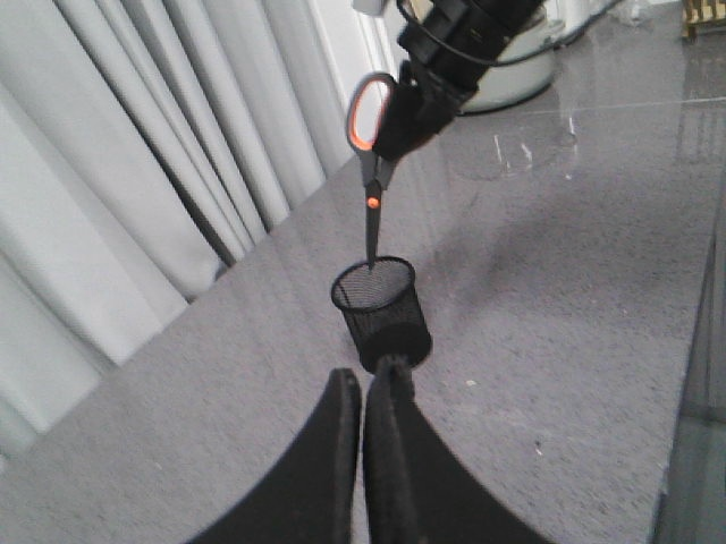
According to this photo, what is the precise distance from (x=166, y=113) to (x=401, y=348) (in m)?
0.46

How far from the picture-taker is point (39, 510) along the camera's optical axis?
563mm

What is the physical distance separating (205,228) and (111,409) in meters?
0.32

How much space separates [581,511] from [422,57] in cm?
35.1

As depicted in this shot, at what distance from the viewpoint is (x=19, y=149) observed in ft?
1.98

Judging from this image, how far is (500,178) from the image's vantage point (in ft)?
2.84

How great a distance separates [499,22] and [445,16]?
0.04m

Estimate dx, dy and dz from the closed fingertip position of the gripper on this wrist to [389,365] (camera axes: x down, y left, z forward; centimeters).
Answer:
(-0.9, -0.6, 0.1)

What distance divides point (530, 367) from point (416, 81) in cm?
29.3

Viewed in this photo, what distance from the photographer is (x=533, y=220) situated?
2.439ft

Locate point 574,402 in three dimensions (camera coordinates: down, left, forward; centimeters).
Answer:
(13.4, -18.4, 49.2)

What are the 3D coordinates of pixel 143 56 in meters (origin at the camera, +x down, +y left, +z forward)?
(-0.247, 0.281, 0.721)

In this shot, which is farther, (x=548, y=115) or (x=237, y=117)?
(x=548, y=115)

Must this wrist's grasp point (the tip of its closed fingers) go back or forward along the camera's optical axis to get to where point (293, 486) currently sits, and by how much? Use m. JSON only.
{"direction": "back", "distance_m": 0.045}

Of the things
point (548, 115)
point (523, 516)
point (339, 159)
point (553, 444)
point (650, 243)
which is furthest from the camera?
point (339, 159)

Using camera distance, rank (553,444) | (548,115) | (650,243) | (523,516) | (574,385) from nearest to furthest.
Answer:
(523,516)
(553,444)
(574,385)
(650,243)
(548,115)

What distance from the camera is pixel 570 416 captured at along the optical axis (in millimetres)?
481

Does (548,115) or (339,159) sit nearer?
(548,115)

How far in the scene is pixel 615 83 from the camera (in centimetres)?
104.4

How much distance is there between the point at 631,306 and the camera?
1.861ft

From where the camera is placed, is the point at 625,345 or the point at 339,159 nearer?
the point at 625,345

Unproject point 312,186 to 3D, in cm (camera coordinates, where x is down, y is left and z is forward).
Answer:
(-12.0, 9.7, 106.1)

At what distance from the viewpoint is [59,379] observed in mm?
672

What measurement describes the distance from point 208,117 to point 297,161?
22.5cm

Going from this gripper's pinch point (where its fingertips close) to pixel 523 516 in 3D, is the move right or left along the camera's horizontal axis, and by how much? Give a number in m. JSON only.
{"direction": "right", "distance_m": 0.120}

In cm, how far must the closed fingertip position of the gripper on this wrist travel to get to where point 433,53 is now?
33.9

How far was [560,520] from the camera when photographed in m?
0.41
